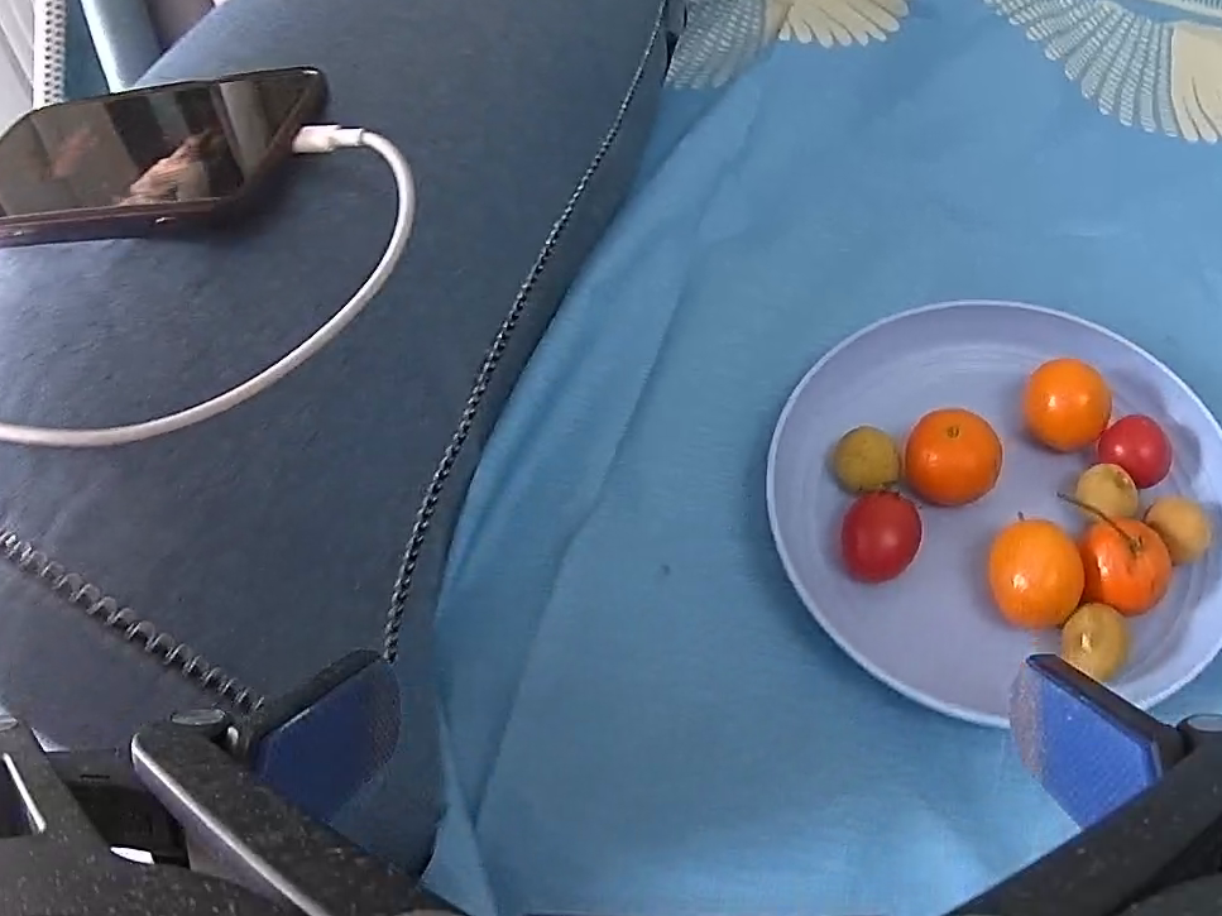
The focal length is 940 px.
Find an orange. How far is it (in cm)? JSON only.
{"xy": [950, 449], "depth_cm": 34.9}
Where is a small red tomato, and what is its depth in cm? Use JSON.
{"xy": [880, 528], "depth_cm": 33.8}
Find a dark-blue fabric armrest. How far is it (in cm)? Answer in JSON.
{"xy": [480, 4], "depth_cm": 38.1}
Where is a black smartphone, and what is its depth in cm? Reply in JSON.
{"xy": [185, 152], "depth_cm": 26.9}
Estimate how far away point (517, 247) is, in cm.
39.7
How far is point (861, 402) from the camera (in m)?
0.386
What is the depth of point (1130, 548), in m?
0.316
